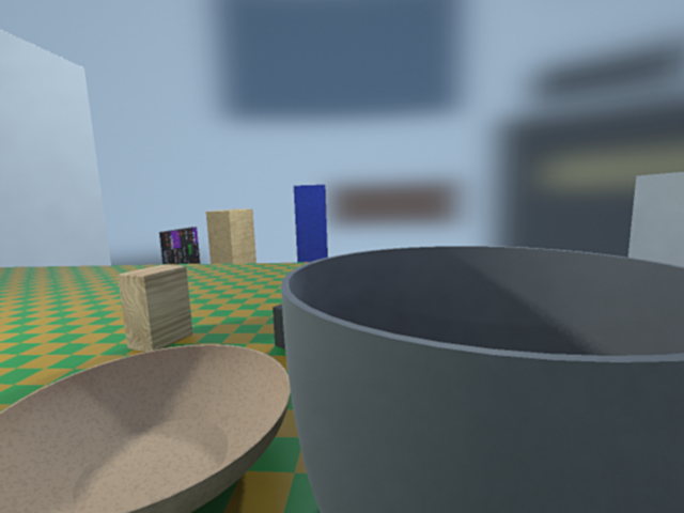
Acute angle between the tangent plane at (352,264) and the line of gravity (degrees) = 0
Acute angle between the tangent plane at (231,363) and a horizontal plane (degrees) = 59
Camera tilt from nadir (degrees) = 81
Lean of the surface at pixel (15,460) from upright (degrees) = 47
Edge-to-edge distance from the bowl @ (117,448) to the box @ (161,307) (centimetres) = 9
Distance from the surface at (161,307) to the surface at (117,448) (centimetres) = 15
